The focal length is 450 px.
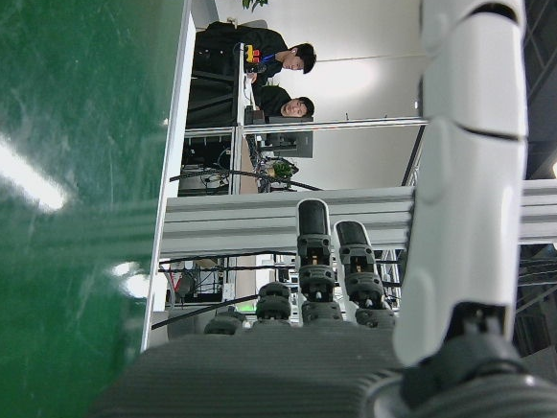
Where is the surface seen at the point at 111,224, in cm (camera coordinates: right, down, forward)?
(-8.9, 0.8, 23.6)

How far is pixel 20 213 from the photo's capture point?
0.15m

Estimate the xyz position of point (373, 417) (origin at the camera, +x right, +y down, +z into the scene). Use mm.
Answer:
(21, 46, 98)

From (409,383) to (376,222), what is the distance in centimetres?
34.1

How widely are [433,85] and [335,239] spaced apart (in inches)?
7.19

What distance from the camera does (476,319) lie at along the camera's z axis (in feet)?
0.29

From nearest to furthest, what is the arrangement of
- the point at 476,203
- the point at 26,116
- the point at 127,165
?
1. the point at 476,203
2. the point at 26,116
3. the point at 127,165

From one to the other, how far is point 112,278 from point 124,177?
58 mm

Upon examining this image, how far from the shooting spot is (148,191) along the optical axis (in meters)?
0.29

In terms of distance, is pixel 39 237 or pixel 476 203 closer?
pixel 476 203

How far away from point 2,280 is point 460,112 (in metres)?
0.14

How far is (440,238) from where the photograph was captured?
0.09m

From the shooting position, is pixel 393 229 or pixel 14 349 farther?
pixel 393 229

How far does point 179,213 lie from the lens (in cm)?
47.2

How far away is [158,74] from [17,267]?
0.21 m

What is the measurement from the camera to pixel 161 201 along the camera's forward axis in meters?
0.32

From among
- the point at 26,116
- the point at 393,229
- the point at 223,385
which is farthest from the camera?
the point at 393,229

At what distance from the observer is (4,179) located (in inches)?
5.74

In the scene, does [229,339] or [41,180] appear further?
[41,180]

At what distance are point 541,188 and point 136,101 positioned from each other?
402 mm

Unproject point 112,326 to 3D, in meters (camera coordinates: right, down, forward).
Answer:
(-0.087, 0.062, 0.232)

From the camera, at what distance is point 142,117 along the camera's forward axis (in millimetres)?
289

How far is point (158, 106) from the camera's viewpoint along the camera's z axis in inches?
12.75
